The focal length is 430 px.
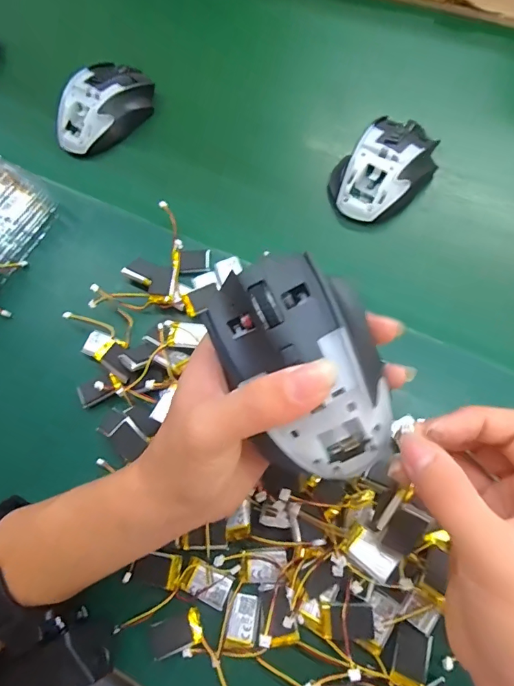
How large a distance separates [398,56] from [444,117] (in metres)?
0.130

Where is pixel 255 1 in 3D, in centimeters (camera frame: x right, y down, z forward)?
(-0.1, -46.9, 59.2)

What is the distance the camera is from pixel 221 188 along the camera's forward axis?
71.0 centimetres

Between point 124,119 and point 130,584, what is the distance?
1.400 ft

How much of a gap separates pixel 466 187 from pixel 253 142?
40.7 centimetres

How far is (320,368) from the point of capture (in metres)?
0.171

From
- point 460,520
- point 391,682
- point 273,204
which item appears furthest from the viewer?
point 273,204

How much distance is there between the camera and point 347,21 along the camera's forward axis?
611 mm

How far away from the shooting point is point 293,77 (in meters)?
0.659

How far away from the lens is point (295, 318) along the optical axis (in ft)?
0.628

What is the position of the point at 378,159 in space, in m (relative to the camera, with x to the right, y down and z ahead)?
(0.106, -0.160, 0.377)

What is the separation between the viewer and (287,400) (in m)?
0.171

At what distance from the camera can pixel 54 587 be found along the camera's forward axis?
23.4cm

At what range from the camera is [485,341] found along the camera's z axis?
89.7 cm

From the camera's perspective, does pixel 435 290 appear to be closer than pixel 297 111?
No

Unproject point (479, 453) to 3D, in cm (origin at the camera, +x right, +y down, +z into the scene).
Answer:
(11.5, 5.7, 22.4)

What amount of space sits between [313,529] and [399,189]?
287 mm

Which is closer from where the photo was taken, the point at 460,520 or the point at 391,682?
the point at 460,520

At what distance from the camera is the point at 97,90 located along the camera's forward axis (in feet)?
1.405

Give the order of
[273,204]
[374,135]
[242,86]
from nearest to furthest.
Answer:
1. [374,135]
2. [242,86]
3. [273,204]

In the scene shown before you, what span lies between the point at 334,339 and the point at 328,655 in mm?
198

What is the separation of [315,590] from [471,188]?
30.69 inches

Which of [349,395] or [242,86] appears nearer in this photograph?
[349,395]
